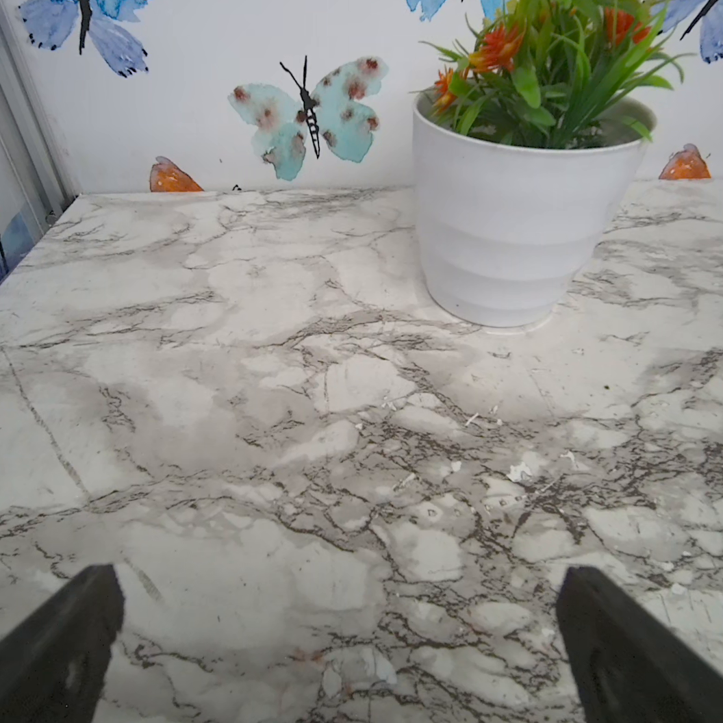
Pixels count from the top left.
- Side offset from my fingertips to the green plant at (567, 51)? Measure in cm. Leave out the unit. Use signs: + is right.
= +10.1
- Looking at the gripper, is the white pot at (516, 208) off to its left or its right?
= right
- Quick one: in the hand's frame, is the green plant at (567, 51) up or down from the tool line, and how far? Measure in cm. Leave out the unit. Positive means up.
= +9.7
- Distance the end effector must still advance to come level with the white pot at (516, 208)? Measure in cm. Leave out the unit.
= 17.0
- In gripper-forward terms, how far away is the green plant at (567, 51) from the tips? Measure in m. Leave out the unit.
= 0.165
